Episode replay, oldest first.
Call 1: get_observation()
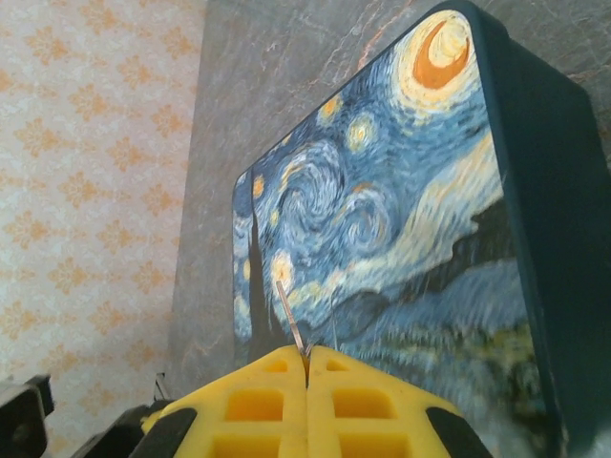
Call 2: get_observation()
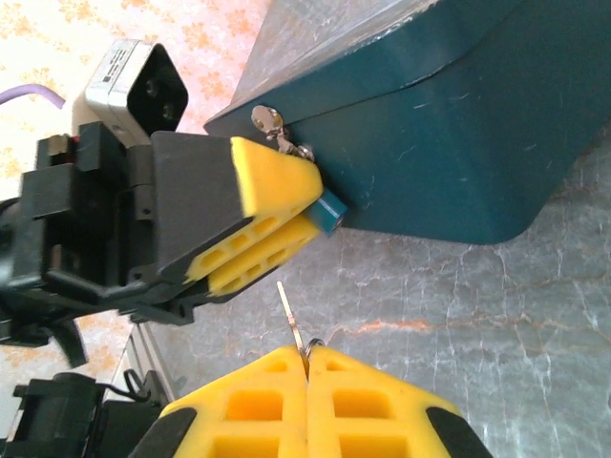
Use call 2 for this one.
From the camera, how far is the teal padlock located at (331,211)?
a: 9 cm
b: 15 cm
b
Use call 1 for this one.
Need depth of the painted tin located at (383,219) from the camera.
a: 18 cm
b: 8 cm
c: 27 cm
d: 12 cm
d
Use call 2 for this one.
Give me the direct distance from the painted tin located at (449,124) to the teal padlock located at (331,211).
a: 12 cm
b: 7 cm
b
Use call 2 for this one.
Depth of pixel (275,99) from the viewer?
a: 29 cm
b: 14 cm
b
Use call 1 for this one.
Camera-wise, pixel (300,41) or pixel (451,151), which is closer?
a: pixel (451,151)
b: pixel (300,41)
a
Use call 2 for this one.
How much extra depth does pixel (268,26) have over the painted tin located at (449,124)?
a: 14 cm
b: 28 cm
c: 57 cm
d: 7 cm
c
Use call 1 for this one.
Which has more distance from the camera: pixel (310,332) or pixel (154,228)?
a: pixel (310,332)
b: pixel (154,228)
b
